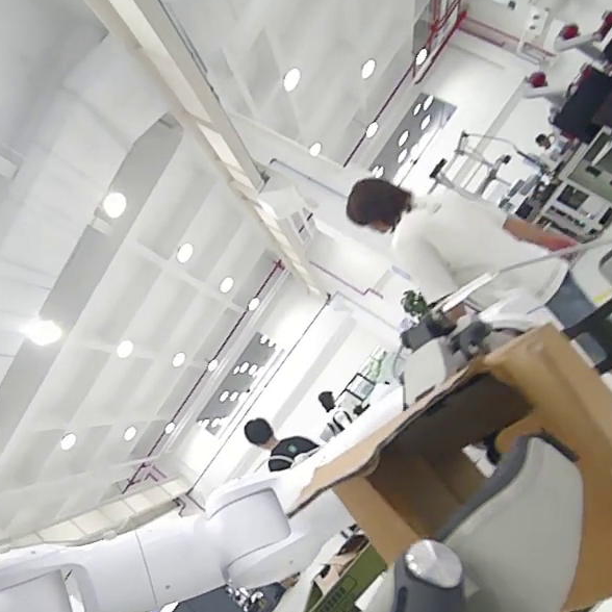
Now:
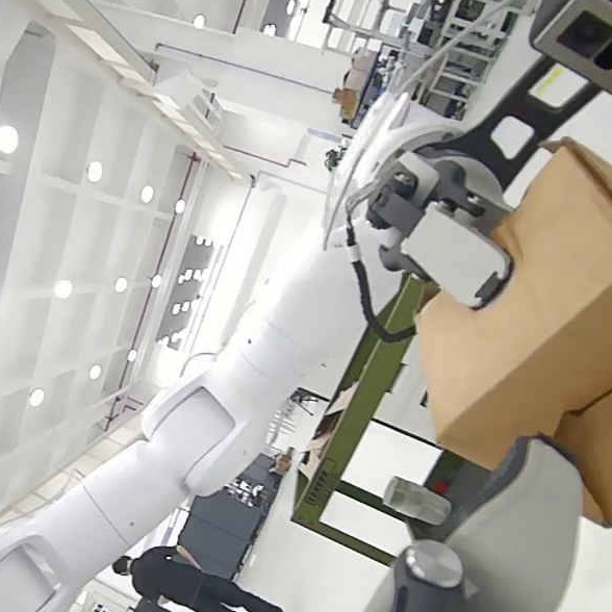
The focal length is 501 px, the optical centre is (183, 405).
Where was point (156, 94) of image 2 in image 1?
[260, 201]
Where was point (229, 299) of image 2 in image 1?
[277, 400]
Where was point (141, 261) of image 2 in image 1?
[203, 343]
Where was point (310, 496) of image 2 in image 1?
[322, 609]
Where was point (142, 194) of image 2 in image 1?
[222, 283]
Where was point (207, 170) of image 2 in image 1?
[288, 278]
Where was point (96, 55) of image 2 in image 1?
[215, 155]
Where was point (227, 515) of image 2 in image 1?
out of view
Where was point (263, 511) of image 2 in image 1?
out of view
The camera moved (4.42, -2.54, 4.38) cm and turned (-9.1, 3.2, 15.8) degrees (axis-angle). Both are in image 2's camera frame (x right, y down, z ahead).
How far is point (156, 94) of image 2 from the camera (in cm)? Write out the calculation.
Match in image 1: (260, 201)
Lens distortion: small
With the camera's turn undone = (260, 201) rotated by (9.1, -3.2, -15.8) degrees = (163, 92)
Shift in x = 163 − 156 = 7 px, too small to triangulate
Depth ≈ 456.5 cm
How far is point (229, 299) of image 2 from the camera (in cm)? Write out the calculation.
Match in image 1: (277, 400)
Lens distortion: small
With the camera's turn undone = (277, 400) rotated by (9.1, -3.2, -15.8) degrees = (234, 299)
Shift in x = 234 − 229 = 5 px, too small to triangulate
Depth ≈ 639.3 cm
